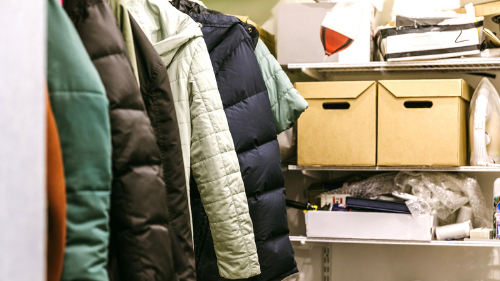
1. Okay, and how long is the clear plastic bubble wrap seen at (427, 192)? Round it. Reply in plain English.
Probably 55 centimeters.
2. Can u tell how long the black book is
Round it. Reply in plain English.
Looks like 22 centimeters.
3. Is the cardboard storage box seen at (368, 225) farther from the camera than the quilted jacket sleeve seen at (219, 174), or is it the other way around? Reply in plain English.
The more distant is the cardboard storage box.
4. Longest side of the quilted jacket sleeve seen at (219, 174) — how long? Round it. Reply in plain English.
62 centimeters end to end.
